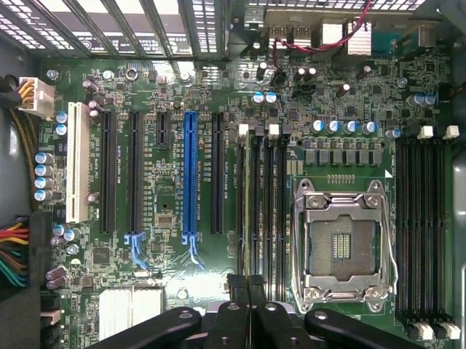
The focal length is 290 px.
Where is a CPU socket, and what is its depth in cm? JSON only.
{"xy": [342, 251], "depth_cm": 22.0}
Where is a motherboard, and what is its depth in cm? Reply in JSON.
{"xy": [298, 171], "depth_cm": 22.2}
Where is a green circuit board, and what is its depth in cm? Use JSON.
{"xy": [103, 265], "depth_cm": 21.6}
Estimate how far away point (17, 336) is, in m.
0.171
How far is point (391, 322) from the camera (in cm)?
22.3
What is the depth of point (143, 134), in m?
0.217
